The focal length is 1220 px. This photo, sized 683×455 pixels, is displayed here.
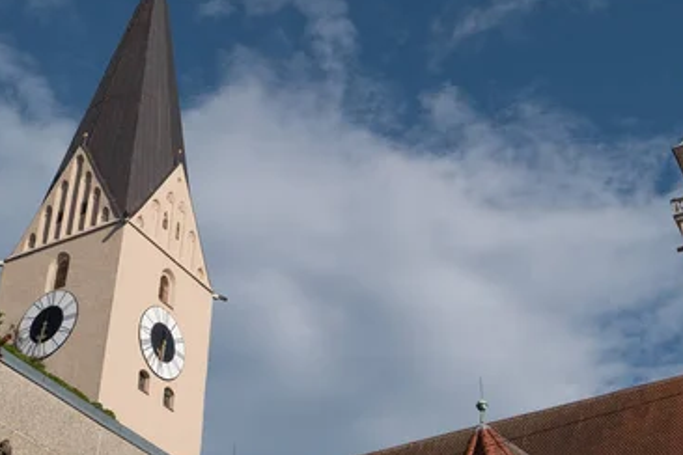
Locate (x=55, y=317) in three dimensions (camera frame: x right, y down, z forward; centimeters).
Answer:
(-580, 183, 2481)

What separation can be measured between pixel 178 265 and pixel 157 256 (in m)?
0.71

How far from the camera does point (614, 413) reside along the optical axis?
919 inches

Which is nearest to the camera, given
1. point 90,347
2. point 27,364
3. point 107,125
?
point 27,364

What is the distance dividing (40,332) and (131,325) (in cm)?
207

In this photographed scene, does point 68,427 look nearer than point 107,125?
Yes

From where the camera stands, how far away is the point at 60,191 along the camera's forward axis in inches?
1087

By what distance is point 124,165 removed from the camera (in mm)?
26997

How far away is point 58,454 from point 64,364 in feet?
29.4

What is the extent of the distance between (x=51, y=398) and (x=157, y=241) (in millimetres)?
11339

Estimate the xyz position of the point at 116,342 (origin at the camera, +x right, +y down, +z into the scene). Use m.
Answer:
(-4.32, 2.20, 23.51)

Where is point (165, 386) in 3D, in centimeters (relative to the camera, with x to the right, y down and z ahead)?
(-352, 318, 2446)

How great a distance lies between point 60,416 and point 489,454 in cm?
559

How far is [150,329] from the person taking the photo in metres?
24.8

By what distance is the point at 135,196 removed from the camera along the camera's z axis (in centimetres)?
2625

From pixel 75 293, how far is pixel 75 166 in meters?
4.18

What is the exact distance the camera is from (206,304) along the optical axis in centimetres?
2718

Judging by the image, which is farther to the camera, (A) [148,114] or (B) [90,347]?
(A) [148,114]

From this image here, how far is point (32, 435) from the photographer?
14.6 metres

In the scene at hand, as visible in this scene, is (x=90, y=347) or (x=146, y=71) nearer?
(x=90, y=347)

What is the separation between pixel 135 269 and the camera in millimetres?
24993

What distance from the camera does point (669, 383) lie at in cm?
2339

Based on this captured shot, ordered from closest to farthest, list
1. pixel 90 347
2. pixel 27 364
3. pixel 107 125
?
pixel 27 364, pixel 90 347, pixel 107 125
